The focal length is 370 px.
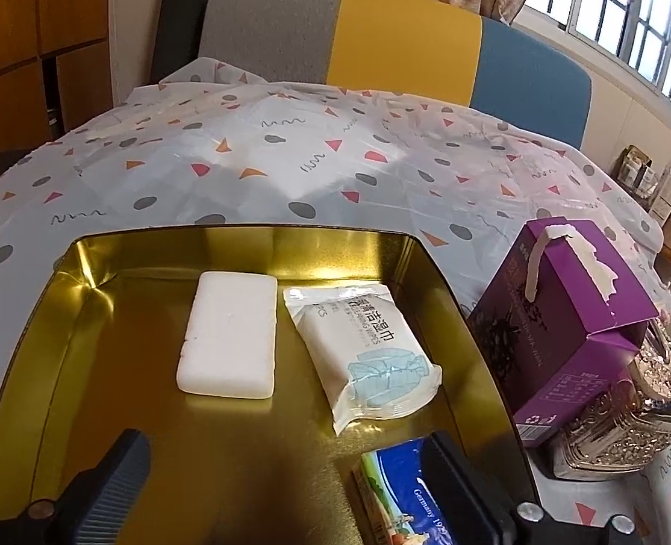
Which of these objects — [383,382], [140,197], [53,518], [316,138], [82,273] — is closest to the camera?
[53,518]

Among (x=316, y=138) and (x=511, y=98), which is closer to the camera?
(x=316, y=138)

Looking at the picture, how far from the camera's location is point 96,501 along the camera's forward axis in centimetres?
5.5

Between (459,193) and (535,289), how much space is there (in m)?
0.385

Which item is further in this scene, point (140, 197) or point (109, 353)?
point (140, 197)

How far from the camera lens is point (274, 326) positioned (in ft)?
0.775

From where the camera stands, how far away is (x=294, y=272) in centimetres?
30.2

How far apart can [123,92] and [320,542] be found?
5.234 ft

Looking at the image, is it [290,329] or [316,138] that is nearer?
[290,329]

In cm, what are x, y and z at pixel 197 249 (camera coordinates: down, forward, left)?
(-2.0, 27.5, 10.7)

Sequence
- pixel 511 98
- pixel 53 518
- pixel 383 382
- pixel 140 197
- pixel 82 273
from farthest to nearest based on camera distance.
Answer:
1. pixel 511 98
2. pixel 140 197
3. pixel 82 273
4. pixel 383 382
5. pixel 53 518

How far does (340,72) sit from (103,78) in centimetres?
93.6

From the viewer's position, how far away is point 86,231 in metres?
0.323

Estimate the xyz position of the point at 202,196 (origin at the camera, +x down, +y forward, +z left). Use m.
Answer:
(-0.086, 0.381, 0.142)

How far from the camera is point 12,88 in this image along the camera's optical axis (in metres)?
0.657

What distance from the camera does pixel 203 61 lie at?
0.878 metres

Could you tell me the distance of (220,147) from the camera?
483 millimetres

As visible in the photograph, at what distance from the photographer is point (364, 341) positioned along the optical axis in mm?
224

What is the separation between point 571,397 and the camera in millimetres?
184

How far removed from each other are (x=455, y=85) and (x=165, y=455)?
1.012 m

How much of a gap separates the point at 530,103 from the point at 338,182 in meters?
0.765

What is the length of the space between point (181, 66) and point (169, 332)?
3.411ft

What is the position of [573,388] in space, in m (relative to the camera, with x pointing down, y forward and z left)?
(0.060, 0.178, -0.144)
